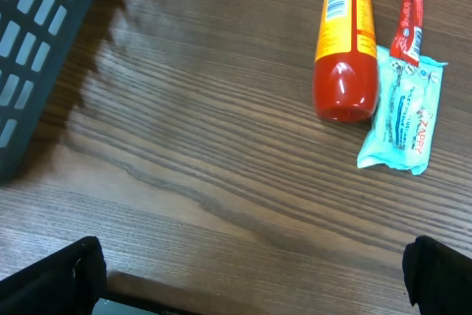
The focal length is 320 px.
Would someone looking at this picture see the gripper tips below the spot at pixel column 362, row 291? no
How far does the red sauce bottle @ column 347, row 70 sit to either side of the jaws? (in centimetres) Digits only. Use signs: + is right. 8
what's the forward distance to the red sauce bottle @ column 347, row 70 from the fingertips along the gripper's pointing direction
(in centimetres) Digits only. 21
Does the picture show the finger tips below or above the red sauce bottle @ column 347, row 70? below
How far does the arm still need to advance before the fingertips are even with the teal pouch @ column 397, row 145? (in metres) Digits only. 0.21
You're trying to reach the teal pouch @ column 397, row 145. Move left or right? right
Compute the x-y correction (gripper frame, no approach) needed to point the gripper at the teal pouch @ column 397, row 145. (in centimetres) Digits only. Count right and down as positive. (14, 7)
